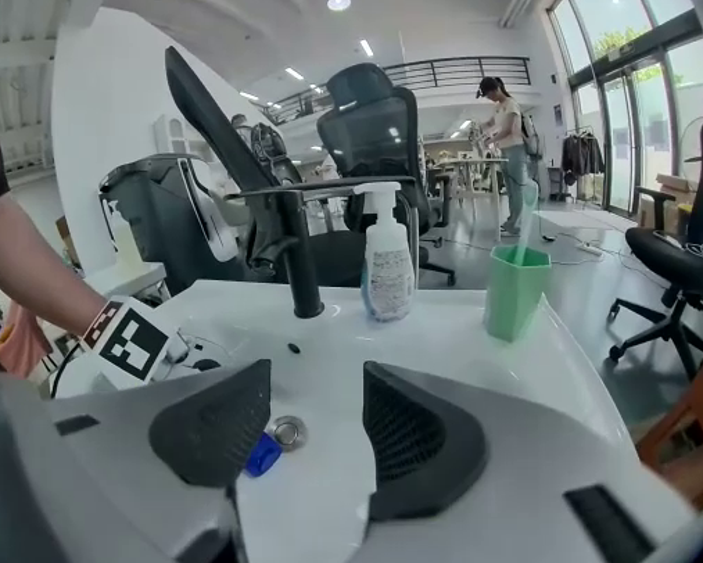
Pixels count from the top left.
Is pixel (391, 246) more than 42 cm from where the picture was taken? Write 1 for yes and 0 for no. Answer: 0
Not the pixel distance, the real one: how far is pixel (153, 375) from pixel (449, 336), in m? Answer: ~0.321 m.
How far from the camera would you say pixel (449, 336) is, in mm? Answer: ~238 mm.
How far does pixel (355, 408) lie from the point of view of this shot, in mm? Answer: ~271 mm.
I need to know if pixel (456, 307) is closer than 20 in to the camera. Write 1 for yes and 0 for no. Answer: 1
